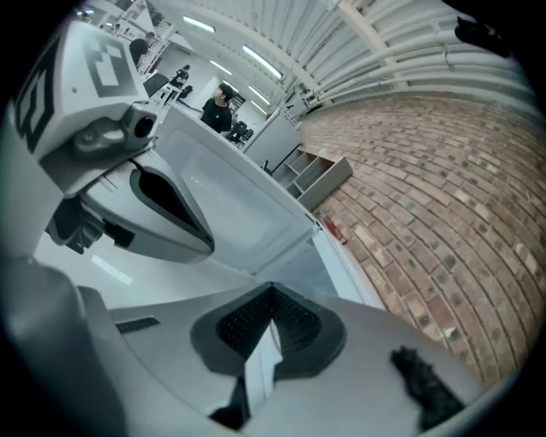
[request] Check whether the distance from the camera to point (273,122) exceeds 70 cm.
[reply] yes
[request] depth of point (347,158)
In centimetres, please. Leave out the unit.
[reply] 83.0
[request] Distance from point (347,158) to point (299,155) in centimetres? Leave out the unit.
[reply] 65.3
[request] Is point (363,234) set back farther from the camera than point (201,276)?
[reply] yes
